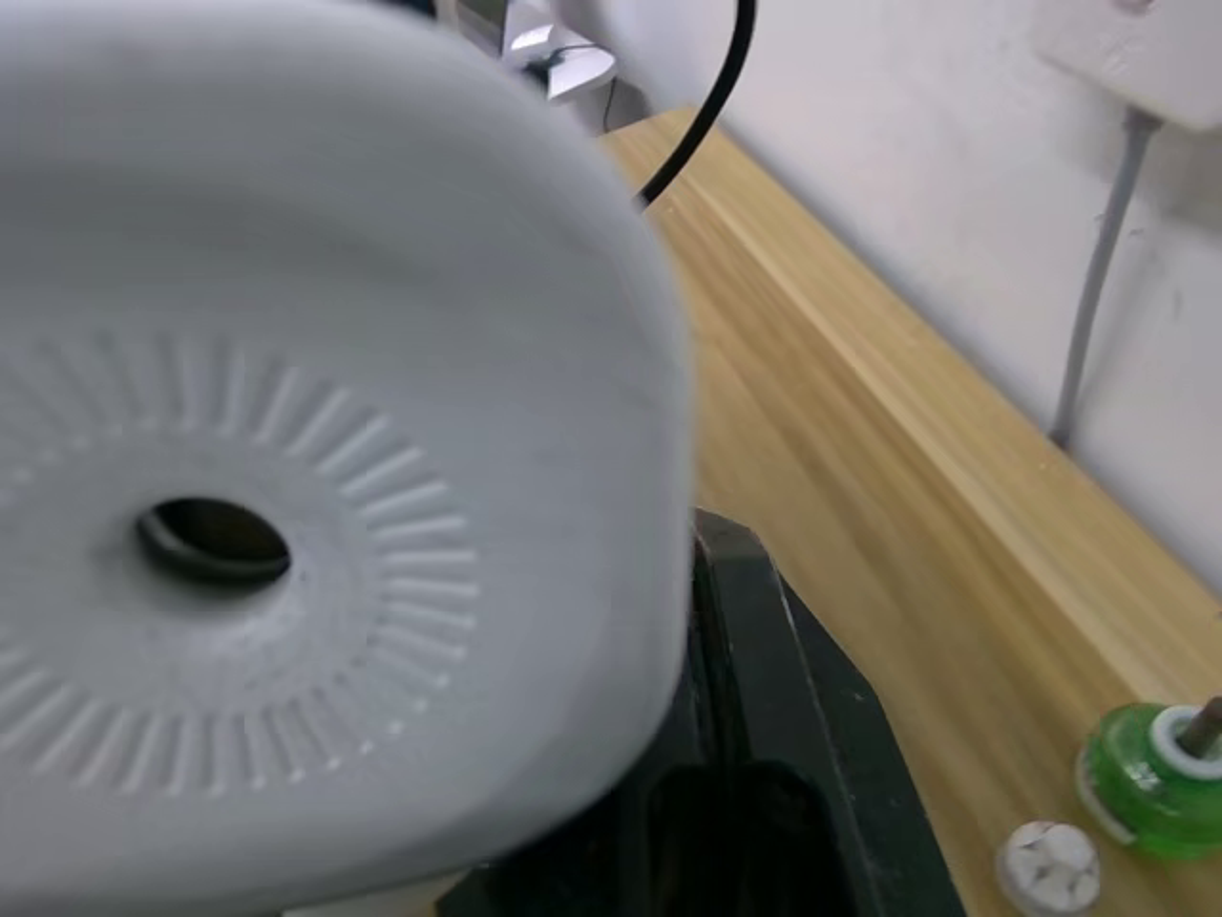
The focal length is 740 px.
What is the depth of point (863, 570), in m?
0.345
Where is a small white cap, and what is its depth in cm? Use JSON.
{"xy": [1045, 862], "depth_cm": 25.2}
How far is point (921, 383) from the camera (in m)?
0.409
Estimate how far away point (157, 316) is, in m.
0.049
